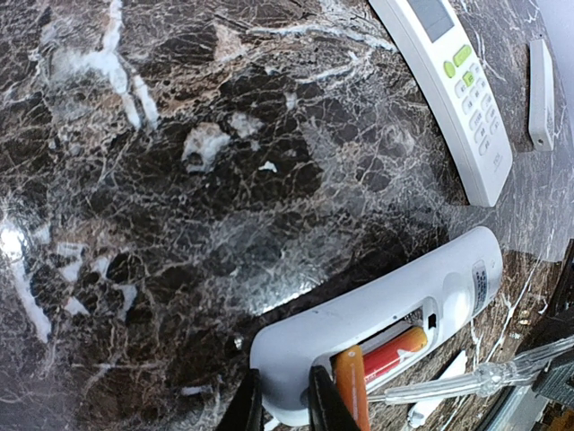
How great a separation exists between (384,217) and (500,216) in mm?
132

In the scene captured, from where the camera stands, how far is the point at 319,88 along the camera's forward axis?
10.8 cm

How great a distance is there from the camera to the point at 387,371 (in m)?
0.103

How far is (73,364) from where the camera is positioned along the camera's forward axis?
7.4 cm

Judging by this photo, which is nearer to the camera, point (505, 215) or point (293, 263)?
point (293, 263)

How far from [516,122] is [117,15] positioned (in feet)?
0.946

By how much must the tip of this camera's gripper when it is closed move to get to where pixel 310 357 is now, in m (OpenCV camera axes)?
(0.008, -0.009, -0.001)

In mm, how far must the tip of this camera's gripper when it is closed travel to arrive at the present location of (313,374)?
13

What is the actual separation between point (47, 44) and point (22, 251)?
6.2 cm

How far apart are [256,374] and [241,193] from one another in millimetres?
57

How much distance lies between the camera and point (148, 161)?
3.27 inches

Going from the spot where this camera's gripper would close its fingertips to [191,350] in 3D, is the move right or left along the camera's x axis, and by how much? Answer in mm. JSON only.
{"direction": "left", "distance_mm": 31}

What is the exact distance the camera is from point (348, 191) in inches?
4.59

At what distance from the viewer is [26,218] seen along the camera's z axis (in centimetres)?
6.7

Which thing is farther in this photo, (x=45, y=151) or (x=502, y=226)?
(x=502, y=226)

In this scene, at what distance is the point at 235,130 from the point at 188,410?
0.098 m

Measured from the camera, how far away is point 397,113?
0.421 ft

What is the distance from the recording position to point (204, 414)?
0.094 m

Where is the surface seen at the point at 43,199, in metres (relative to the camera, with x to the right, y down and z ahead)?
(-0.067, -0.005, 0.069)

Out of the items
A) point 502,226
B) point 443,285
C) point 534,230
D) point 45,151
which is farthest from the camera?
point 534,230

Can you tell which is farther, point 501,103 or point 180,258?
point 501,103

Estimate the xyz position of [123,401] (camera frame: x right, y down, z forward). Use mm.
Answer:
(-52, 62, 81)

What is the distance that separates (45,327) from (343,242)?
10.9 cm

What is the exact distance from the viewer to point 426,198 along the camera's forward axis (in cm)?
14.0

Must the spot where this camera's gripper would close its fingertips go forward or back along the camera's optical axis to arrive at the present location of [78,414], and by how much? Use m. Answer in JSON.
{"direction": "back", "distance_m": 0.019}

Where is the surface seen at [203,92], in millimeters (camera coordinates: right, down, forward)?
(-24, -39, 89)

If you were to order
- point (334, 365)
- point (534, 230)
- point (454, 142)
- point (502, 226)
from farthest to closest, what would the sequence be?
point (534, 230) → point (502, 226) → point (454, 142) → point (334, 365)
